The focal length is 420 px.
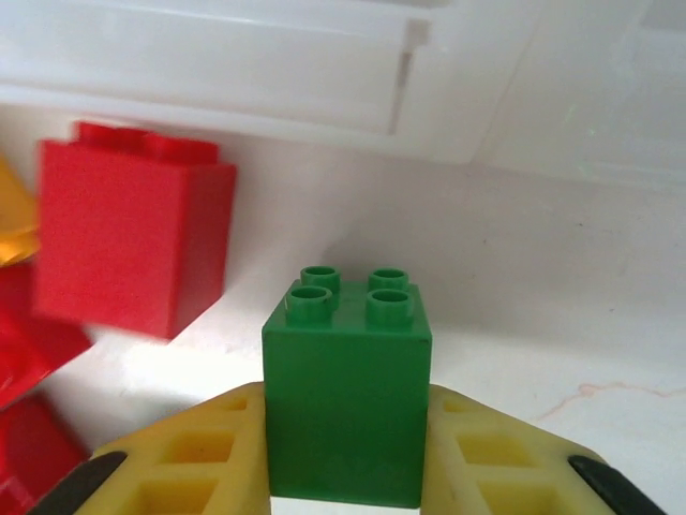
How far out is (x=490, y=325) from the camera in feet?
0.381

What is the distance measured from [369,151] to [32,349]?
0.338 ft

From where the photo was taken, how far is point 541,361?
117mm

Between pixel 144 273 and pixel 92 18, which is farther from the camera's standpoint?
pixel 144 273

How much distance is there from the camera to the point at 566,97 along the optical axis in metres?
0.063

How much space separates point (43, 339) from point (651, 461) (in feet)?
0.577

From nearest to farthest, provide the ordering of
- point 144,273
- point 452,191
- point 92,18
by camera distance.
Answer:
point 92,18 < point 144,273 < point 452,191

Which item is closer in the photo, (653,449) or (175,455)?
(175,455)

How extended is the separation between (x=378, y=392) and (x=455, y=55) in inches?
2.31

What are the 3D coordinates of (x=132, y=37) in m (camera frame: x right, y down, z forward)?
(-0.034, -0.036, 0.068)

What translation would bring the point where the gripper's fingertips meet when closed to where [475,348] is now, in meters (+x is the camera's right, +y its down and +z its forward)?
(0.036, -0.008, 0.024)

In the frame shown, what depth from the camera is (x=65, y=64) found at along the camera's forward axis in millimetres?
74

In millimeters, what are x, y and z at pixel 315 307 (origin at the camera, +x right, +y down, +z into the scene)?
(-5, 10, 83)

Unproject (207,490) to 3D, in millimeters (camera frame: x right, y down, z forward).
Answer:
(-18, 32, 58)

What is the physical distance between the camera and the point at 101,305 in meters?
0.091

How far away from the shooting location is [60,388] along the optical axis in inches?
5.23

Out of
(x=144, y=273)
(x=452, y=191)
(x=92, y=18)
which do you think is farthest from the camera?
(x=452, y=191)

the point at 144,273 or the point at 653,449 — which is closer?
the point at 144,273

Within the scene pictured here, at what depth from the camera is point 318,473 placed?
0.084m

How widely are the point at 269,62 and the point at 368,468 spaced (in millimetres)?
76

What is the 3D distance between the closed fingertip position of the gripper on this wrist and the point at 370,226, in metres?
0.046

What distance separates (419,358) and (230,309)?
6.4cm

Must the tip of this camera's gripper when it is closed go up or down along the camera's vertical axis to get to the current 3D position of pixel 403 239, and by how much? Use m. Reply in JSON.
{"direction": "up", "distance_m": 0.038}

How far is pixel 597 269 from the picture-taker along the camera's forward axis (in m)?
0.110

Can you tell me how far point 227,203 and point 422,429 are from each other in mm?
71

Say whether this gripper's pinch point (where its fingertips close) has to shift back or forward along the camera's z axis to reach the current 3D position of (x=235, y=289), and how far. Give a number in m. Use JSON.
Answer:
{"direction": "forward", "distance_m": 0.026}

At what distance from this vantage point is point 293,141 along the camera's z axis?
10.9 centimetres
